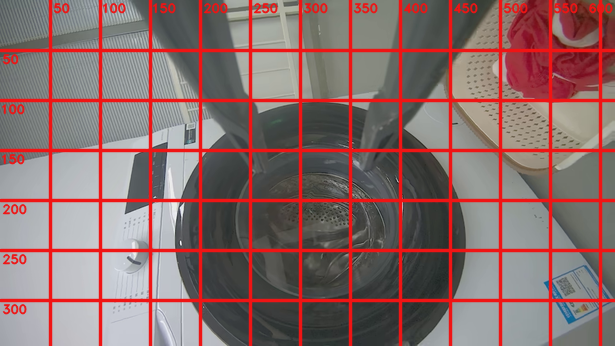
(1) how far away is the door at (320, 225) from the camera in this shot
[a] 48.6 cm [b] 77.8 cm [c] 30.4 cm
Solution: [a]
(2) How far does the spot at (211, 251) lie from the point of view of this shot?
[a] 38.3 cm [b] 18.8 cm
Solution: [a]
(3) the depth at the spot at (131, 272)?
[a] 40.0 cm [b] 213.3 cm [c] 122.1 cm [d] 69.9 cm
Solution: [a]
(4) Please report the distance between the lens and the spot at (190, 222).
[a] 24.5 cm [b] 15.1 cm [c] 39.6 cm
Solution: [c]
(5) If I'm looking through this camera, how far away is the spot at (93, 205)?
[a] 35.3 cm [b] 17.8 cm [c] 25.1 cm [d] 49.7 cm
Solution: [d]
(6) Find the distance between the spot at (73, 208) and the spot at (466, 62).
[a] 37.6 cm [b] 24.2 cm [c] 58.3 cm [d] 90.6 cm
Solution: [d]
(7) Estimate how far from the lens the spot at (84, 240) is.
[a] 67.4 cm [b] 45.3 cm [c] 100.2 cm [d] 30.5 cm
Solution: [b]
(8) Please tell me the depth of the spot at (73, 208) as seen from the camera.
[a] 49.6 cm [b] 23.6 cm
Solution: [a]
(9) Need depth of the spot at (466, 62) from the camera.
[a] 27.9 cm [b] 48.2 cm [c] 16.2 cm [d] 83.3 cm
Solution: [b]
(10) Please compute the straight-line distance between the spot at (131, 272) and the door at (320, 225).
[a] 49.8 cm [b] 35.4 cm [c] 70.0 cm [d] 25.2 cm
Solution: [b]
